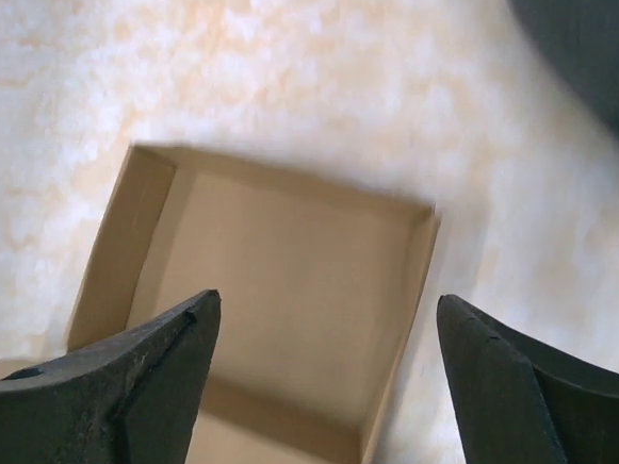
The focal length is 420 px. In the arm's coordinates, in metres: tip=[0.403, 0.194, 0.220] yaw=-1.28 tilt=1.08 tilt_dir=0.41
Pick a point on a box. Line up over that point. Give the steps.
Box: pixel (316, 263)
Going straight down, the gripper lands at: (383, 319)
Gap right in the picture: about -0.057 m
Gap up in the picture: about 0.048 m
Picture right, in the arm's axes = (cos(yaw), sin(yaw)) = (cos(-1.28), sin(-1.28)) = (0.287, -0.958)
Picture up, in the arm's axes = (-sin(yaw), cos(yaw)) = (0.958, 0.287)
Move = gap right * picture right + gap up * picture up = -0.057 * (0.287, -0.958) + 0.048 * (0.958, 0.287) = (0.030, 0.068) m
Target = tip + move = (0.403, 0.194) + (0.030, 0.068) = (0.433, 0.262) m
Distance to move = sqrt(0.030^2 + 0.068^2) = 0.074 m
Lined up before moving (within 0.02 m)? 0.074 >= 0.02, so no
